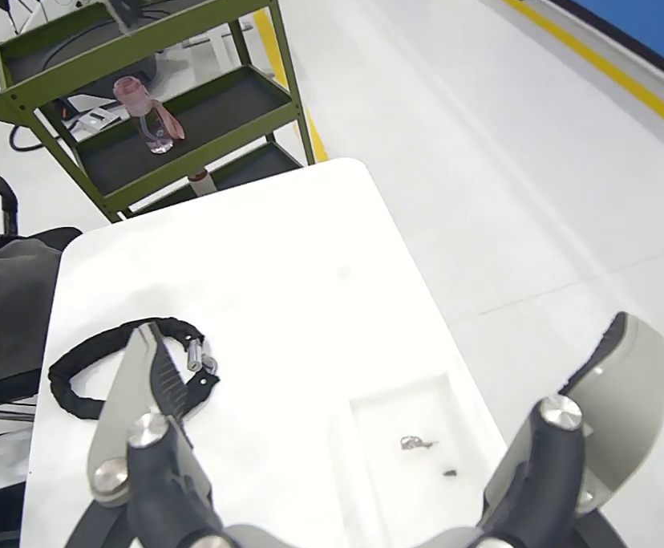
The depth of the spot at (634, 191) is 1.39 meters.
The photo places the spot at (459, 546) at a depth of 0.06 meters.
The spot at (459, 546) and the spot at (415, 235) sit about 1.38 meters from each other.
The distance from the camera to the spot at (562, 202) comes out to 1.40 meters.
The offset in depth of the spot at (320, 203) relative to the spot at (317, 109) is -1.26 meters.
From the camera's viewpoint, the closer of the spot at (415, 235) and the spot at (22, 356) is the spot at (22, 356).
